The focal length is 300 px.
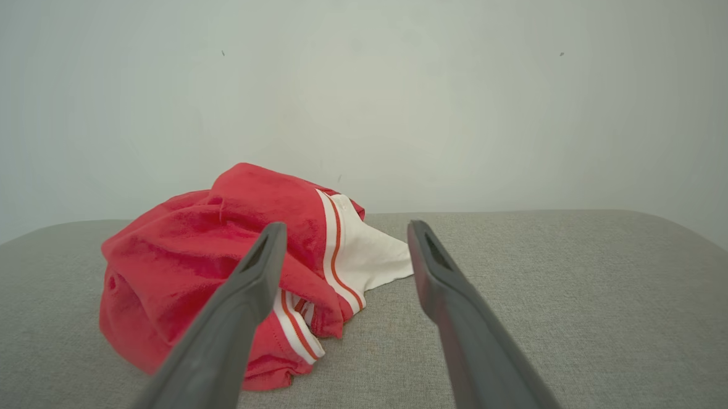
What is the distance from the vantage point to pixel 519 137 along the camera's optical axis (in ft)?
1.834

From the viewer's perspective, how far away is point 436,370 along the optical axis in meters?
0.207

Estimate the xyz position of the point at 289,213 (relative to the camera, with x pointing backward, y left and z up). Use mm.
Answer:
(-239, 59, -7)

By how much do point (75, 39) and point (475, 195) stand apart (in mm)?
837

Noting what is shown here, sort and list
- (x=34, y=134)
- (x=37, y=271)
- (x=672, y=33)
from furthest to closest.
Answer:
(x=34, y=134) > (x=672, y=33) > (x=37, y=271)

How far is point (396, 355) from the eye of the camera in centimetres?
22.1

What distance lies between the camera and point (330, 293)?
231 mm

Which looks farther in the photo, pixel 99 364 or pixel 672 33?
pixel 672 33

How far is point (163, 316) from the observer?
7.12 inches

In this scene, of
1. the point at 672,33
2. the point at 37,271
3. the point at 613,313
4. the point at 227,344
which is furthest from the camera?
the point at 672,33

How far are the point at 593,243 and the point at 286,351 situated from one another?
35.1 cm

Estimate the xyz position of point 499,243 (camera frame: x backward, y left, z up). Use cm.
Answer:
(-35.1, -15.7, -4.5)

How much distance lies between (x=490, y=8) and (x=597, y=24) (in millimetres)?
171

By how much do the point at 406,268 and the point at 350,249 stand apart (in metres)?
0.065

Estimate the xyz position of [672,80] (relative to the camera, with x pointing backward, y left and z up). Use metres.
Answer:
(-0.498, -0.510, 0.206)

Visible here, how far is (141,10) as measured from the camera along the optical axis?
541mm

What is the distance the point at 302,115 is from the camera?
58.4 centimetres

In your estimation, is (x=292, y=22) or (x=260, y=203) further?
(x=292, y=22)

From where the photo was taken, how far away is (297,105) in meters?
0.577

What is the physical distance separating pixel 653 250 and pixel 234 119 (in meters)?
0.670

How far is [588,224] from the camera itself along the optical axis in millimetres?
390

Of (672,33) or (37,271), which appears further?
(672,33)

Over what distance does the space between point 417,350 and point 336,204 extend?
0.449ft
